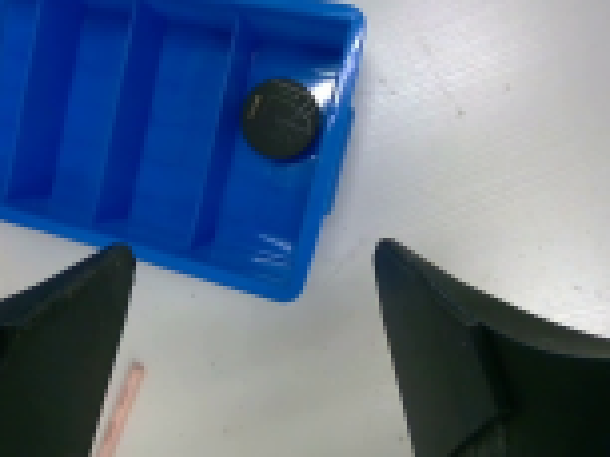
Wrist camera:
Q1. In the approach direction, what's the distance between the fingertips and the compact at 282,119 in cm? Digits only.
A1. 19.6

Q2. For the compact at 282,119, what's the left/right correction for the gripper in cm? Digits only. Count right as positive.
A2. 1.7

